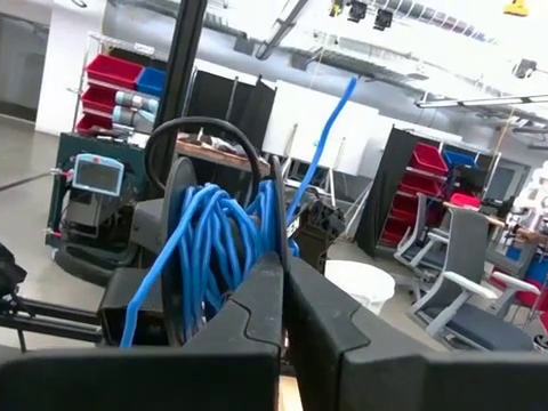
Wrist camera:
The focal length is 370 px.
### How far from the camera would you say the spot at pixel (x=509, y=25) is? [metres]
4.11

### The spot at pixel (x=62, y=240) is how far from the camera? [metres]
2.39

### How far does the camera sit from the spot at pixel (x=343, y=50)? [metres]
5.13

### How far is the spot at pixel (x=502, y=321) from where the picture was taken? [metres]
2.17

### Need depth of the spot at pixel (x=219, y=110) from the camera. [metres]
3.97

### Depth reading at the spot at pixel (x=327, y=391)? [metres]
0.06

